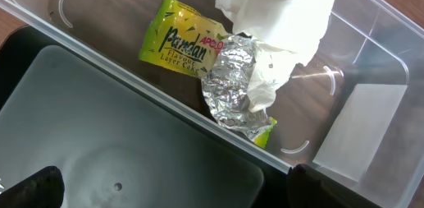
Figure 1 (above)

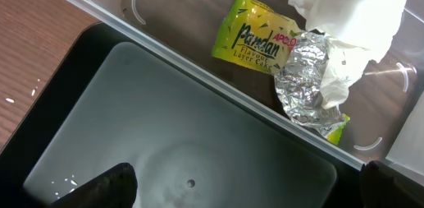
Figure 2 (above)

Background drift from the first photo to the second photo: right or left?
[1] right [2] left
1
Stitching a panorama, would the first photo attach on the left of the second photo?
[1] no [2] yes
1
